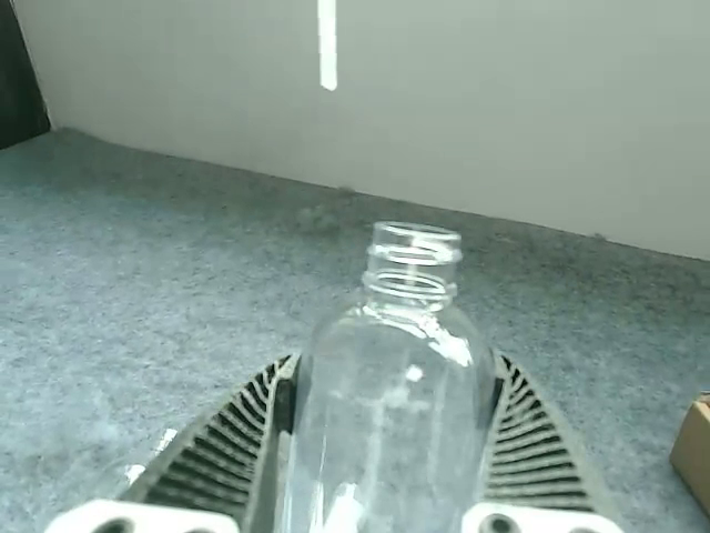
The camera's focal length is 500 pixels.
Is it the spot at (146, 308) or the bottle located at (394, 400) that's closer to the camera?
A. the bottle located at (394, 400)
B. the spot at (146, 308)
A
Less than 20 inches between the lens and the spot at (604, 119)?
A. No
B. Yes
B
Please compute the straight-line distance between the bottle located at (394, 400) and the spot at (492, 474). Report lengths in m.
0.025 meters
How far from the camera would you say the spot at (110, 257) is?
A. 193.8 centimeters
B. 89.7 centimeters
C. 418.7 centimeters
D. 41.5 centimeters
D
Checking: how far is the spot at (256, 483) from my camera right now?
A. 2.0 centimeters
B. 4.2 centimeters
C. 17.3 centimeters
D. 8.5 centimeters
D
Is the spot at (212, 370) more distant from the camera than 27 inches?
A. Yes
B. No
B
